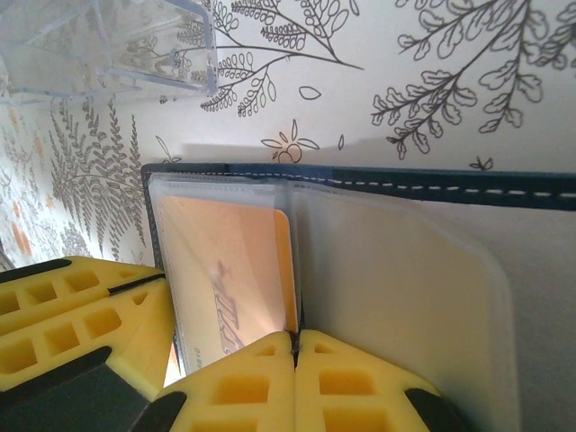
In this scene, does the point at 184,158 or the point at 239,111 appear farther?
the point at 184,158

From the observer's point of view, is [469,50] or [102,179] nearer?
[469,50]

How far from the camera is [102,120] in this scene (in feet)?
0.55

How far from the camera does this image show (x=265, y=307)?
0.338 feet

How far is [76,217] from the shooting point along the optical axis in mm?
234

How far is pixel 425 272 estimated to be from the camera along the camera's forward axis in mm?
75

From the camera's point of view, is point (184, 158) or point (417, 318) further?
point (184, 158)

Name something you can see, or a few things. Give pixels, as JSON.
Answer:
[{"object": "lifted clear sleeve", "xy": [406, 297]}]

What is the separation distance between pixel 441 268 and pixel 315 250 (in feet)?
0.11

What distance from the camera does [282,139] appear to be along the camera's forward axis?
0.306 ft

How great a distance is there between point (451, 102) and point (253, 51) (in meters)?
0.05

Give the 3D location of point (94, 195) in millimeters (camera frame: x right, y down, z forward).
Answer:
(-111, -11, 199)

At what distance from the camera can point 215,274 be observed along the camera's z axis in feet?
0.38

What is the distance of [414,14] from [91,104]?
16.3 cm

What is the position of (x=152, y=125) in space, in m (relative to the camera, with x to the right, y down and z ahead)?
(-0.054, -0.035, 0.137)

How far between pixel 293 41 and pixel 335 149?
0.090 feet

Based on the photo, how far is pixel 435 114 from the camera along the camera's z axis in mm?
66

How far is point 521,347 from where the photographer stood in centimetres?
6.6
